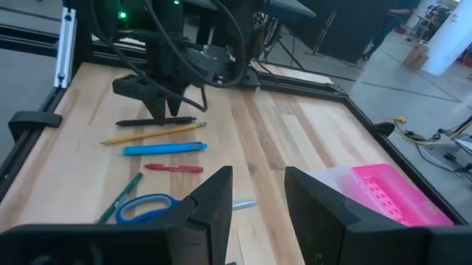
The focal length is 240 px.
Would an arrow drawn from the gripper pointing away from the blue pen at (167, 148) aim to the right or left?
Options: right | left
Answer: right
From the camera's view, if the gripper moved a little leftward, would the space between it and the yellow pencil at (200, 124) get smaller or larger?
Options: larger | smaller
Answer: smaller
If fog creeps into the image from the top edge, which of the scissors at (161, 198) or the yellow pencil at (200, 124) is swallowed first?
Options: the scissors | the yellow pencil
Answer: the yellow pencil
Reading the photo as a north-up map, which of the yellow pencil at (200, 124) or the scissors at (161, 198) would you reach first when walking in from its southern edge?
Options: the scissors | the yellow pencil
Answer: the scissors
